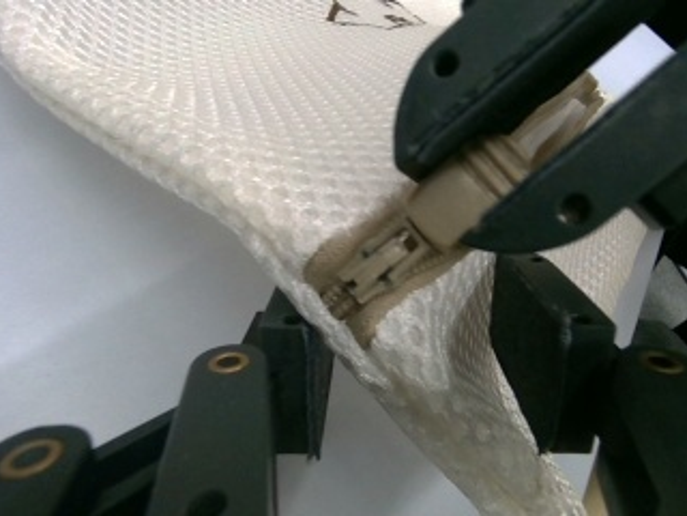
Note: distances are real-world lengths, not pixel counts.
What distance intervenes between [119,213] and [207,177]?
0.054 meters

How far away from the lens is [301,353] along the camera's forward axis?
0.067 m

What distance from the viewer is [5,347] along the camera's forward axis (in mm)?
93

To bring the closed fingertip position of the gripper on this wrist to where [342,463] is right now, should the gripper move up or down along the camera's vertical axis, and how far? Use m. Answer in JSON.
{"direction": "down", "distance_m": 0.041}

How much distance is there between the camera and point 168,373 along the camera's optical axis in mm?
104

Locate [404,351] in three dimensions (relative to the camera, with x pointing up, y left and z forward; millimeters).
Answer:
(-14, -9, 70)

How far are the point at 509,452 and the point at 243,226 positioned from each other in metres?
0.057

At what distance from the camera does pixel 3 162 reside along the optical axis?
112 millimetres

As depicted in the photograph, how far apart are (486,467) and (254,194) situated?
0.192 ft

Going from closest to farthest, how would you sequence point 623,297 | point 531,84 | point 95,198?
point 531,84 → point 95,198 → point 623,297

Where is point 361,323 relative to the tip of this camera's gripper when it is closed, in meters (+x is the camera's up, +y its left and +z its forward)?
(-0.002, 0.012, -0.046)

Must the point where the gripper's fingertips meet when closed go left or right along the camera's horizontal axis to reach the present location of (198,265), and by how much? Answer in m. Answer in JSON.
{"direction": "left", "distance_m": 0.051}

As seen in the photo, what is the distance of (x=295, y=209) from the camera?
0.071 meters

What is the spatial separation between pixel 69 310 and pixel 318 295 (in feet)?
0.214

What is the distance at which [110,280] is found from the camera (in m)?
0.109

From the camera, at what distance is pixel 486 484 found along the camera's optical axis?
7.7 centimetres

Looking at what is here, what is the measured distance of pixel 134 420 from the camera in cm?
9.6

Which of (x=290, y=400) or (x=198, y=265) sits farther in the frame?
(x=198, y=265)

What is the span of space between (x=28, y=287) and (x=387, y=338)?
3.13 inches

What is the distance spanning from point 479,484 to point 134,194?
0.341ft

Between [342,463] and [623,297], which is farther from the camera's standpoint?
[623,297]

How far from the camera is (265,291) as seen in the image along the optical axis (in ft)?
0.405

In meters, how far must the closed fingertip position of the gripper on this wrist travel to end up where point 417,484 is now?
0.049

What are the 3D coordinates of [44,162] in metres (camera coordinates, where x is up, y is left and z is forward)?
(0.023, 0.073, 0.116)

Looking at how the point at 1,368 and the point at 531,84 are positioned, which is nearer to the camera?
the point at 531,84

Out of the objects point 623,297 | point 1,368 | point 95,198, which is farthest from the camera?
point 623,297

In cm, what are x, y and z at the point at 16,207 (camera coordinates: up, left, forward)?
(1.1, 7.4, 10.8)
